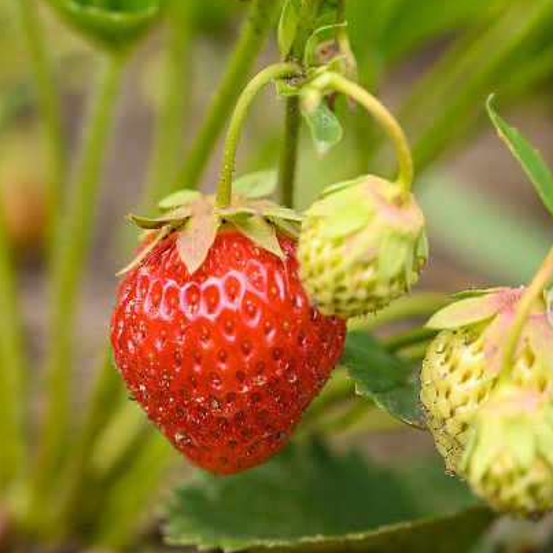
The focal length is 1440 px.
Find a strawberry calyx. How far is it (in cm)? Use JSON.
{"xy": [214, 217], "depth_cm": 19.4}
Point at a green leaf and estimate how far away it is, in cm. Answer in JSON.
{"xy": [332, 511], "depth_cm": 24.0}
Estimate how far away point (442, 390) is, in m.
0.183
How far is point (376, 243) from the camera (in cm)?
17.6
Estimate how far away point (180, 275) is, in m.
0.194
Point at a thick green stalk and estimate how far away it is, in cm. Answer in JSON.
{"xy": [72, 279], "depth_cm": 26.5}
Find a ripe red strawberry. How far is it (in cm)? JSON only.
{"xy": [224, 349], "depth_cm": 19.2}
